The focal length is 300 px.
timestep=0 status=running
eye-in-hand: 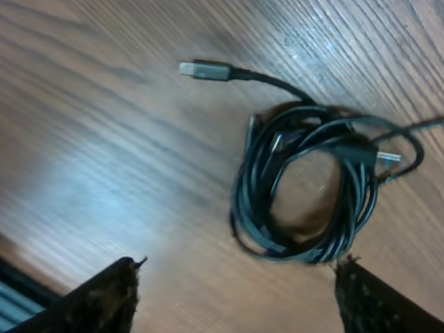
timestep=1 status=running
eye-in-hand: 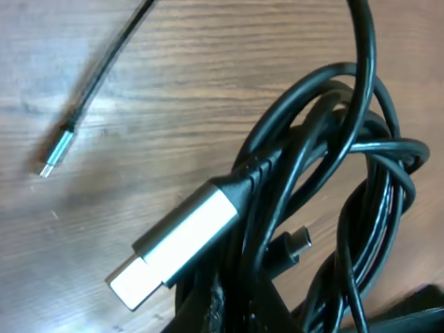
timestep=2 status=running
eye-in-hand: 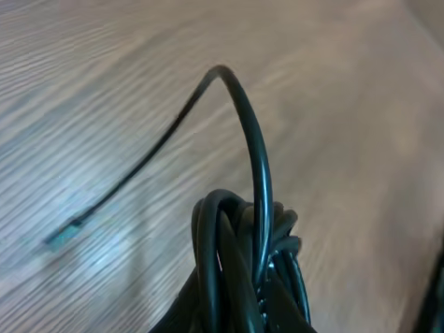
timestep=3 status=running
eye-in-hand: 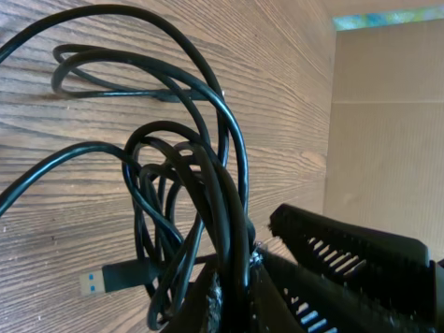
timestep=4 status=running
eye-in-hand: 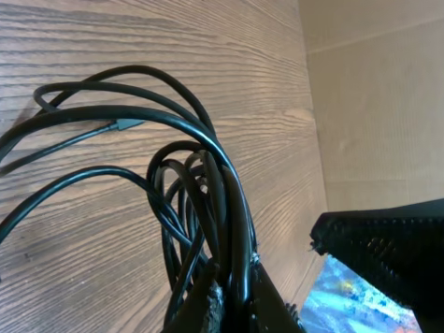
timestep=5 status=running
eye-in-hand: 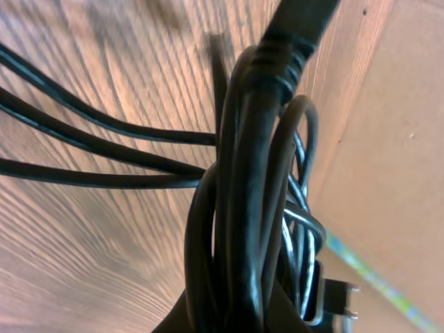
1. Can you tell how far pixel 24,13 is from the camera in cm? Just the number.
13.6
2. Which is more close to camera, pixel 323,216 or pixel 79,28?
pixel 79,28
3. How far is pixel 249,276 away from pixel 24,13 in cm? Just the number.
14.8
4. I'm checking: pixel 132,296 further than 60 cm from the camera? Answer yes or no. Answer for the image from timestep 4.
No
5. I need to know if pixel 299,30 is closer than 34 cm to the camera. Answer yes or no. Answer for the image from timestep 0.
Yes
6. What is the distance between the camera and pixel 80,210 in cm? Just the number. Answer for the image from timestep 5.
23.3
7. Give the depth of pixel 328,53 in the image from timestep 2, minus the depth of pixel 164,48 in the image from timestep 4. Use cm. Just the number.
13.9
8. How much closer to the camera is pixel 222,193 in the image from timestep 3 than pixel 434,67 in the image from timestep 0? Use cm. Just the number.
9.0
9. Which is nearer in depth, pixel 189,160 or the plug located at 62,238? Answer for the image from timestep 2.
plug located at 62,238
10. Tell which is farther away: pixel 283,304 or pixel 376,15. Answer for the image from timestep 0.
pixel 283,304
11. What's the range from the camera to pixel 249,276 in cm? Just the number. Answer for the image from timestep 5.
5.9
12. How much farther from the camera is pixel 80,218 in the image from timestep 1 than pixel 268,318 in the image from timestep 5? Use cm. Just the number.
16.9
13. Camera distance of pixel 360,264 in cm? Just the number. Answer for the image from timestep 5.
86.6
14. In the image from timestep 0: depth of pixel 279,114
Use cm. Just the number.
20.5
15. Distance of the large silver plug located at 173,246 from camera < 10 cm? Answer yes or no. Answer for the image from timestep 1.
Yes
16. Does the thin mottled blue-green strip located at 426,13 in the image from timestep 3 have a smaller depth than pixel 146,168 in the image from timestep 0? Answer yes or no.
No
